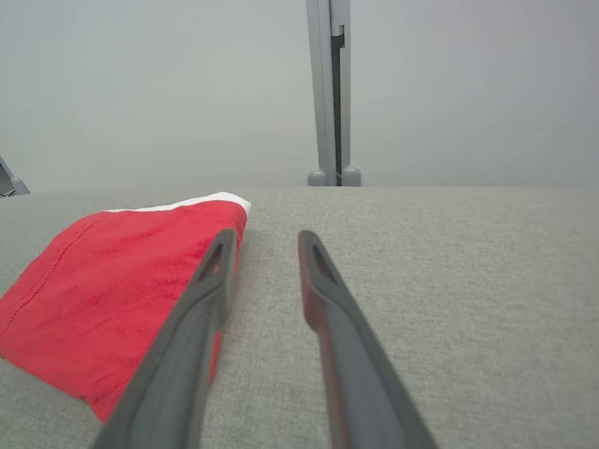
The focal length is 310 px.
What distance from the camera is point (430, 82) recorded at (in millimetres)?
531

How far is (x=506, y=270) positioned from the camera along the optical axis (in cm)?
22.3

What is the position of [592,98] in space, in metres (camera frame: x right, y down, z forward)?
(0.462, -0.199, 0.498)

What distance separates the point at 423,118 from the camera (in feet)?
1.86

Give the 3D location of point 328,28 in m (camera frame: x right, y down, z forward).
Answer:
(0.048, -0.328, 0.506)

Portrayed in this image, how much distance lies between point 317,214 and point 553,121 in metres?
0.49

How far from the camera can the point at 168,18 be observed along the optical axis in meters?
0.52

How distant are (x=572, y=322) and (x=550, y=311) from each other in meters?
0.01

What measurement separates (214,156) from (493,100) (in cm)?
53.9

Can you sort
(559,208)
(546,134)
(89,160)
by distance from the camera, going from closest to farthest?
(559,208) → (546,134) → (89,160)

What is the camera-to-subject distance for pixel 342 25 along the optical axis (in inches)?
19.82

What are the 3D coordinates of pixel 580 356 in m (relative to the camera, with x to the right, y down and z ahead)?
(0.150, 0.070, 0.169)

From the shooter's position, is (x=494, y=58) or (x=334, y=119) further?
(x=334, y=119)

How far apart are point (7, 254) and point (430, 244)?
430mm

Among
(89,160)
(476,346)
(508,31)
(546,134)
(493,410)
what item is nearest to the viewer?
(493,410)

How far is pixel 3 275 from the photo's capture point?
10.60 inches

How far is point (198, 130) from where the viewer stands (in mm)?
642

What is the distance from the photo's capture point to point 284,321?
20.0 cm

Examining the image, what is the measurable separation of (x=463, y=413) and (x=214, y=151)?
2.082ft

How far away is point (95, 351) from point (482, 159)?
0.65m

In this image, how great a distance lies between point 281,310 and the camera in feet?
0.68

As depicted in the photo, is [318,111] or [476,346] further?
[318,111]

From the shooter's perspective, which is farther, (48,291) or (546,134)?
(546,134)
